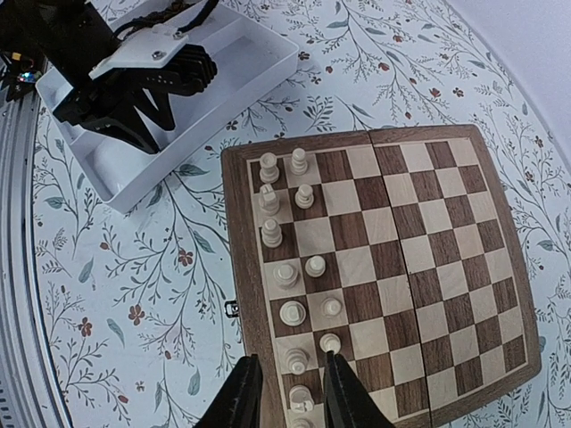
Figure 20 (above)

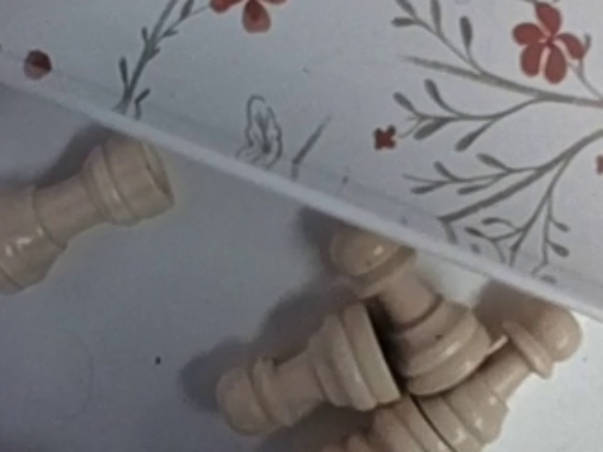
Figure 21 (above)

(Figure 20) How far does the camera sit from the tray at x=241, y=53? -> 13.7 inches
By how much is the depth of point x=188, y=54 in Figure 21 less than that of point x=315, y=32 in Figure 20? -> 10.6 inches
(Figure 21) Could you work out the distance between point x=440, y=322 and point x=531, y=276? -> 0.9 inches
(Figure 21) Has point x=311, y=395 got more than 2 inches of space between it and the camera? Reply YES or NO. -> YES
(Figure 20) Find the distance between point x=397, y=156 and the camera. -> 10.9 inches
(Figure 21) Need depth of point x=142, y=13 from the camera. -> 3.8 inches
